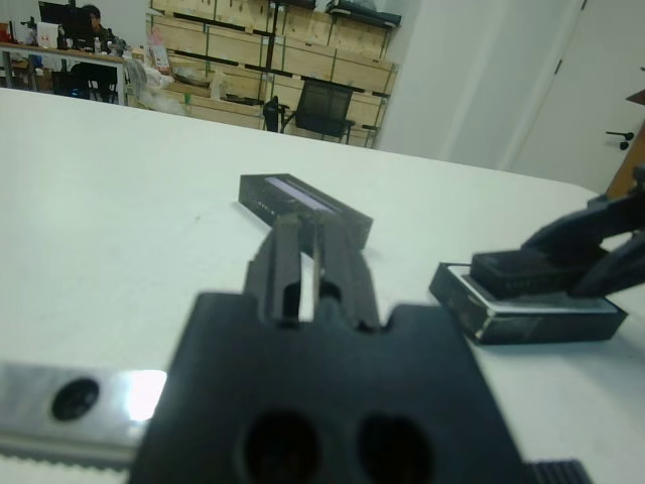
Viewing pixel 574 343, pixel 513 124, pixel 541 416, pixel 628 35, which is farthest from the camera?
pixel 513 124

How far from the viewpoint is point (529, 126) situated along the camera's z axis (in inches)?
92.93

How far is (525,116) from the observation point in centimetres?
232.5

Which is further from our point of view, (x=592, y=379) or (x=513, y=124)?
(x=513, y=124)

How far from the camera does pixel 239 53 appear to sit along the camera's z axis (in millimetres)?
2426

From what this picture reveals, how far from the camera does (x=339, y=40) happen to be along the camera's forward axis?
244.3 centimetres

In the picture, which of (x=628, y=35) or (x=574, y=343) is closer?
(x=574, y=343)

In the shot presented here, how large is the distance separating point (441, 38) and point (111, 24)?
2785mm

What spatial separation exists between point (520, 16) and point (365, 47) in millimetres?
1107

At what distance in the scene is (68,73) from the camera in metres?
2.458

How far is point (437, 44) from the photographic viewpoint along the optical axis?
2156 mm

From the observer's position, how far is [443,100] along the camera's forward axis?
231.7 centimetres

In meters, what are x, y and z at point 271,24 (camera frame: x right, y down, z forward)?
(-0.289, -1.759, 2.369)

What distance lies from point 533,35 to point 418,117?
926 millimetres

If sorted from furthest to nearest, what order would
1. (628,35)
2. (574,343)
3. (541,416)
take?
(628,35) → (574,343) → (541,416)

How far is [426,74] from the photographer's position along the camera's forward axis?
2.250m

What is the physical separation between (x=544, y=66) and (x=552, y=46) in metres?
0.132

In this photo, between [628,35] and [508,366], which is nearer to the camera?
[508,366]

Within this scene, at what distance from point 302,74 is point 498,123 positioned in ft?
5.364

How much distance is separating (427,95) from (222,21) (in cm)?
172.7

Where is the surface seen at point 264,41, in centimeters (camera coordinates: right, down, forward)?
(-34.8, -163.2, 238.9)

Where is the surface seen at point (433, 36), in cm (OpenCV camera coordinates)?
(91.4, -150.4, 213.8)

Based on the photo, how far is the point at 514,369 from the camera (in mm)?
148
